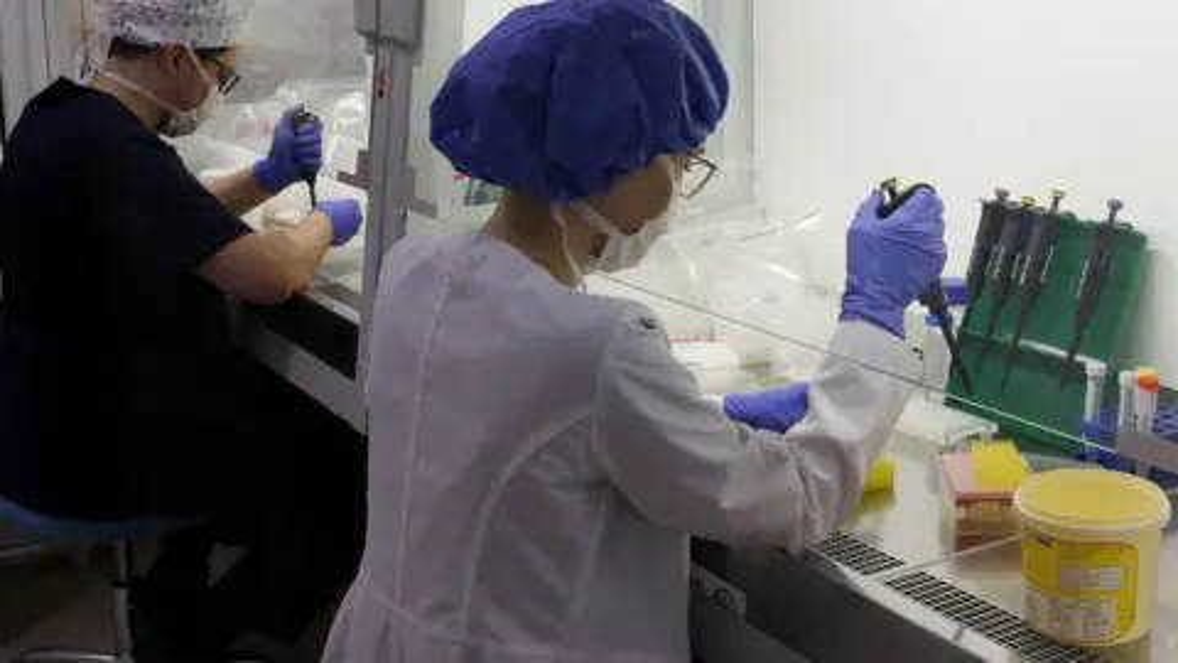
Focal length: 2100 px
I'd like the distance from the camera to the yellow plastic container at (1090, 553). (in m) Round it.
about 1.8 m
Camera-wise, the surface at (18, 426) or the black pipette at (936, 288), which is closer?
the black pipette at (936, 288)
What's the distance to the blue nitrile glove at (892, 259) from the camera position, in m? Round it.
about 2.1 m
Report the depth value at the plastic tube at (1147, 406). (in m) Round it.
about 2.1 m
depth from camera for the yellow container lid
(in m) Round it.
about 1.9 m
